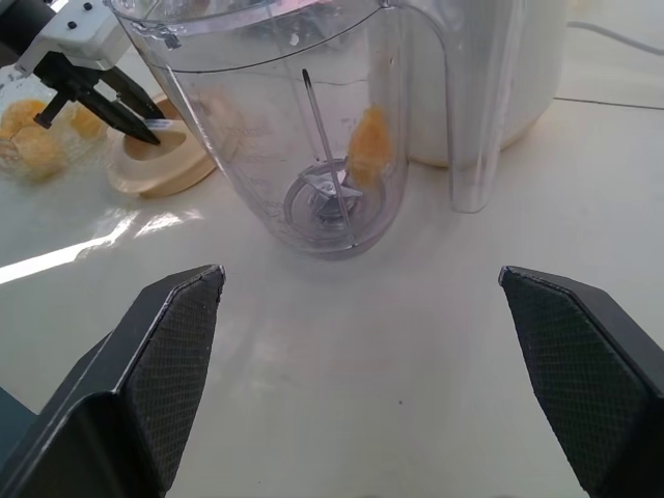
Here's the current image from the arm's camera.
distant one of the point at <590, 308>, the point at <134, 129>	The point at <134, 129>.
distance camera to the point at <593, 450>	67 mm.
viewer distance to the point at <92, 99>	339 mm.
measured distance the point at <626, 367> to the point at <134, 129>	397 mm.
